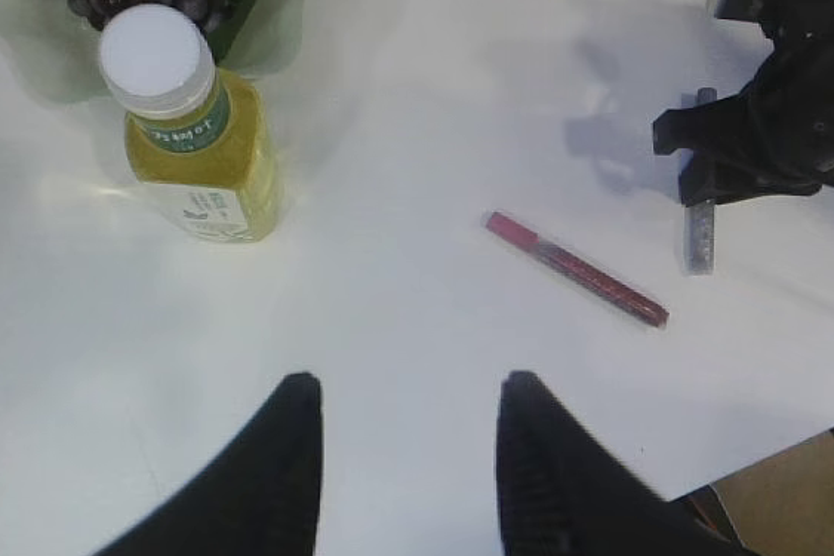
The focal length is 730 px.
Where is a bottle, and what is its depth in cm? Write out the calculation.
Location: (200, 157)
Opposite edges: (127, 145), (260, 103)
Size in the image = √((260 − 127)² + (145 − 103)²) = 139 px
Actual size ≈ 6.4 cm
Distance = focal length × actual size / size in the image = 730 × 6.4 / 139 = 33.6 cm
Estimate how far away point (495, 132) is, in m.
0.50
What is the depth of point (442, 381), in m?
0.46
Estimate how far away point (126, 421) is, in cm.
43.9
